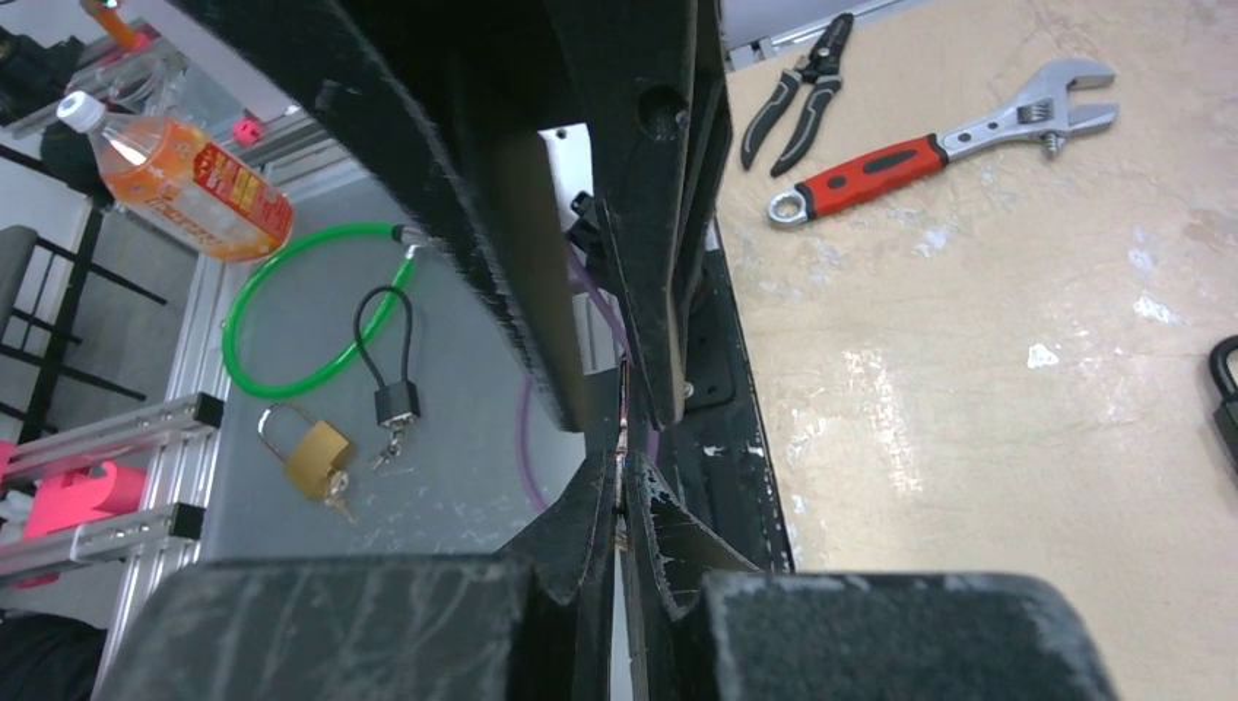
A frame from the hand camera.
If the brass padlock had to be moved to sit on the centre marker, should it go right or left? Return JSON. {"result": "right"}
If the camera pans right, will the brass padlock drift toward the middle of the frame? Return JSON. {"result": "no"}
